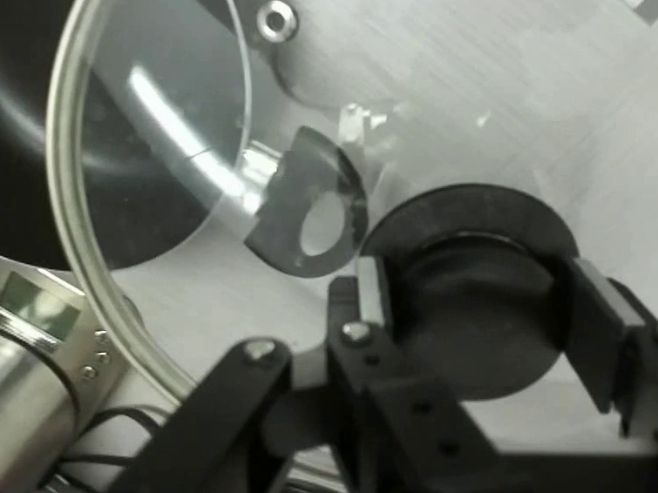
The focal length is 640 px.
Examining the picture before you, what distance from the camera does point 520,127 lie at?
1.252 feet

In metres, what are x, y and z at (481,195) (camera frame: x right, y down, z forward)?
(0.039, -0.013, 0.160)

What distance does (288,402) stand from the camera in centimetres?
11.5

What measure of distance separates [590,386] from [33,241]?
14.43 inches

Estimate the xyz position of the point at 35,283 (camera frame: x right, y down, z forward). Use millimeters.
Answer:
(-252, 32, 562)

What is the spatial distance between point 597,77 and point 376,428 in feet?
1.052

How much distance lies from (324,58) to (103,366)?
14.48 inches

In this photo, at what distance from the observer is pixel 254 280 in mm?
491

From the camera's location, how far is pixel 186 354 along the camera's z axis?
551 mm

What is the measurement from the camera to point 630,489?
8.9cm

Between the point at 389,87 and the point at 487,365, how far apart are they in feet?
0.854

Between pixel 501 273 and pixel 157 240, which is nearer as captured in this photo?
pixel 501 273

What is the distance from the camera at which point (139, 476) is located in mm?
90

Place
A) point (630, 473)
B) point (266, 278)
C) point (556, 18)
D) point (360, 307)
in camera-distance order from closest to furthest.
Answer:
point (630, 473) < point (360, 307) < point (556, 18) < point (266, 278)

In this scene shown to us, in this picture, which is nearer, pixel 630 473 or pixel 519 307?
pixel 630 473

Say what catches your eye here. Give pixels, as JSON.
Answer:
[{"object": "glass lid", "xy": [490, 139]}]

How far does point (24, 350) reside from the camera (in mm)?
584

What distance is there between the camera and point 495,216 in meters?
0.159
